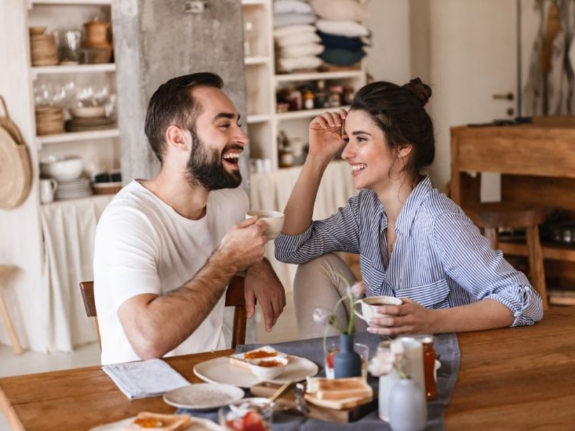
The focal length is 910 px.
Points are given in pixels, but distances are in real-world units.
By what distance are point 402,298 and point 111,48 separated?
352 centimetres

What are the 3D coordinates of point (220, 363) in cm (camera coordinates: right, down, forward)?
(-15, 34, 210)

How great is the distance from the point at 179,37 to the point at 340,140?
104 cm

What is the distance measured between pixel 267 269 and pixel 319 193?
3573mm

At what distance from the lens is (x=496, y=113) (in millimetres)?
7782

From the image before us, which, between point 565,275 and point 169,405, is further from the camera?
point 565,275

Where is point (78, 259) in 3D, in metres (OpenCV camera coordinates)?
(-1.17, 0.25, 5.11)

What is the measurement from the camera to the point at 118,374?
6.74ft

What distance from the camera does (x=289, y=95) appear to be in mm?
6348

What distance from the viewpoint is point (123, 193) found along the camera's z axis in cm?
261

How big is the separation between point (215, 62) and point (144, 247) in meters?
1.61

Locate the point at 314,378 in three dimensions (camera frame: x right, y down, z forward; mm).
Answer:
(54, 334, 1855)

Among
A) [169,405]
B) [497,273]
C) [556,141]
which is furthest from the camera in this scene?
[556,141]

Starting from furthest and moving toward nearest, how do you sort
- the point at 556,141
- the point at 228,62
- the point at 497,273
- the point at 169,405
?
the point at 556,141 > the point at 228,62 > the point at 497,273 > the point at 169,405

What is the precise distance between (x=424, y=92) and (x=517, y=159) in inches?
84.6

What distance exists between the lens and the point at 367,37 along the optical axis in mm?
6578

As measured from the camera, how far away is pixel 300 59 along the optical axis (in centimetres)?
616

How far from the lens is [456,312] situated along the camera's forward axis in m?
2.34

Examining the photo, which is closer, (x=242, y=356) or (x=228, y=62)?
(x=242, y=356)

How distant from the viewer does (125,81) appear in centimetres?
380

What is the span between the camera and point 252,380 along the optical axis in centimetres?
197

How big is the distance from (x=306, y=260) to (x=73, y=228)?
255cm
